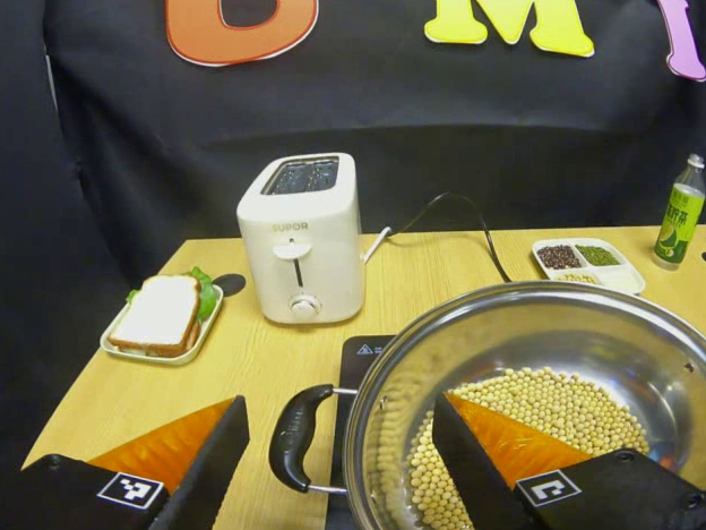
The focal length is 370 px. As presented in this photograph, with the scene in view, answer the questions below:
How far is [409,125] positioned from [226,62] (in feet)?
1.035

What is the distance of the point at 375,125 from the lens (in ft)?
1.737

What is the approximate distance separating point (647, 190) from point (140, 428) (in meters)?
0.975

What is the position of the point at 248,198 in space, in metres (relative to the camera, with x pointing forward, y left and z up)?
(0.351, 0.106, 0.076)

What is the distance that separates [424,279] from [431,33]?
43.0cm

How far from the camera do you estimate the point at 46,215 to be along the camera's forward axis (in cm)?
46.5

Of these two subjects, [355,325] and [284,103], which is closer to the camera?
[355,325]

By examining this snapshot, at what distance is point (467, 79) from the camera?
1.604ft

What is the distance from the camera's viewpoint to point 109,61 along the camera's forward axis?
42.8cm

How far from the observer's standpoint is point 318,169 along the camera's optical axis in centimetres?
41.5

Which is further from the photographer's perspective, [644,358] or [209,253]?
[209,253]

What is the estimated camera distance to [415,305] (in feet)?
1.385

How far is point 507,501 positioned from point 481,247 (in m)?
0.490

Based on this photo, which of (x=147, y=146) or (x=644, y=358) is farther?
(x=147, y=146)

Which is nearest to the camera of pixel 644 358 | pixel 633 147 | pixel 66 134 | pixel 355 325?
pixel 644 358

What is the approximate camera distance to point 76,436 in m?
0.235

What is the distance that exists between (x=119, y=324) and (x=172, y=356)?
0.085 metres

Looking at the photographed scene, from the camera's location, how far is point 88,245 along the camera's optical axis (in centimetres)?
55.3

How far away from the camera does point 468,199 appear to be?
1.959 feet

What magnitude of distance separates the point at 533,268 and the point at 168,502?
0.504m

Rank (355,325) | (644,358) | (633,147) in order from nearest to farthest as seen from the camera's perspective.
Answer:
(644,358)
(355,325)
(633,147)

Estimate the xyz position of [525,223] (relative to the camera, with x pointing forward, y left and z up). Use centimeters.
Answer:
(62.8, -32.8, 8.6)

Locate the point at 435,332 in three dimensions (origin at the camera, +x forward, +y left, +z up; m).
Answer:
(0.222, -0.052, -0.049)
